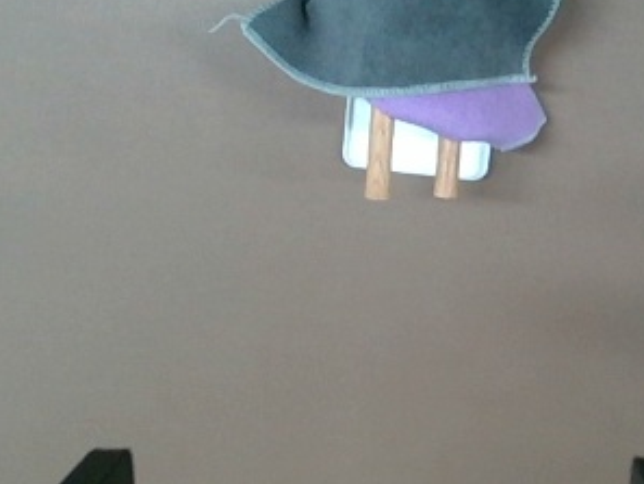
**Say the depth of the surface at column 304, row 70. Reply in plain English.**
I'd say 50.5 cm.

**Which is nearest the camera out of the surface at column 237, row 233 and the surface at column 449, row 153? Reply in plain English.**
The surface at column 449, row 153 sits closer.

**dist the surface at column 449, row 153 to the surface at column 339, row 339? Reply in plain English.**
approx 20.2 cm

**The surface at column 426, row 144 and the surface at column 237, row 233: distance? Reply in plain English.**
About 15.9 cm, straight-line.

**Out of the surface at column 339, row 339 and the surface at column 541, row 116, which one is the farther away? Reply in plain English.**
The surface at column 339, row 339 sits farther back.

